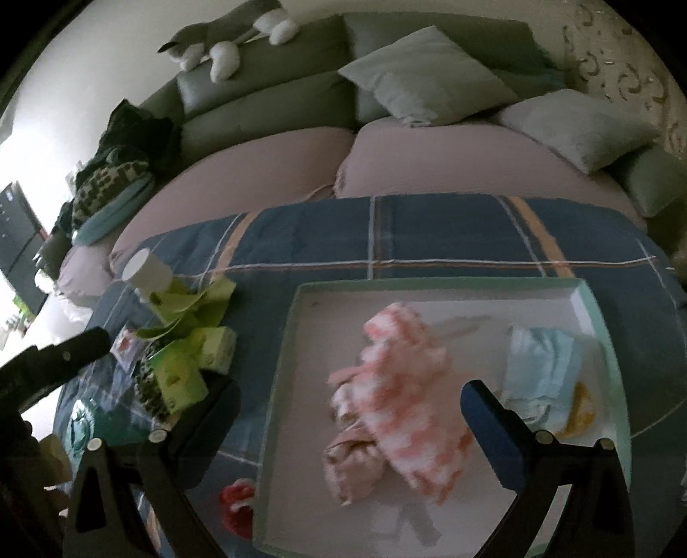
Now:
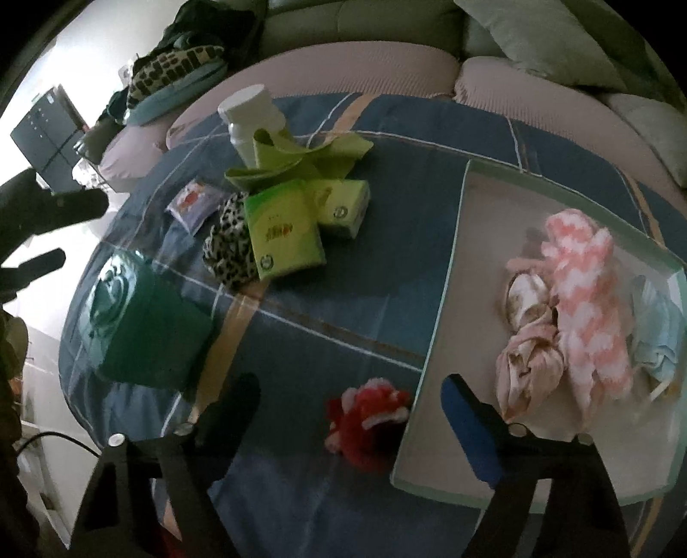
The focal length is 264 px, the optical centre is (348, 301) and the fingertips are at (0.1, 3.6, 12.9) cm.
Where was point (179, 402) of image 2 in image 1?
[143, 498]
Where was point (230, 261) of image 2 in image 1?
[153, 400]
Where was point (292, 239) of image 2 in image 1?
[181, 386]
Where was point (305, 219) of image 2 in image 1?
[186, 370]
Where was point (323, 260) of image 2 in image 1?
[206, 393]
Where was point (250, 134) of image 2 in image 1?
[147, 296]
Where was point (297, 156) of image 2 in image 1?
[179, 314]
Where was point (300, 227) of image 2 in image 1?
[184, 376]
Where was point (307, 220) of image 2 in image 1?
[187, 370]
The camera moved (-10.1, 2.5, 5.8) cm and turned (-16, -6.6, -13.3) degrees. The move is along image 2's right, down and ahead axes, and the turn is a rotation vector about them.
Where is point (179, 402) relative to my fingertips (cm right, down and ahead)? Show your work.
Same point in image 1: (143, 498)
Lens distortion: too large to triangulate
Depth: about 16.3 cm
Right of the camera: about -13.1 cm
Down from the camera: about 7.8 cm
Offset = (right, down, depth) - fingertips = (-13.1, 7.8, 16.3) - (0.1, 3.6, 12.9) = (-13.2, 4.2, 3.4) cm
Between the fingers? no
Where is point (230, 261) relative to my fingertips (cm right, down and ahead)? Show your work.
Same point in image 1: (153, 400)
Lens distortion: too large to triangulate
Depth: about 18.7 cm
Right of the camera: about -9.1 cm
Down from the camera: about -3.1 cm
Offset = (right, down, depth) - fingertips = (-9.1, -3.1, 18.7) - (0.1, 3.6, 12.9) = (-9.2, -6.7, 5.8) cm
Between the fingers? no
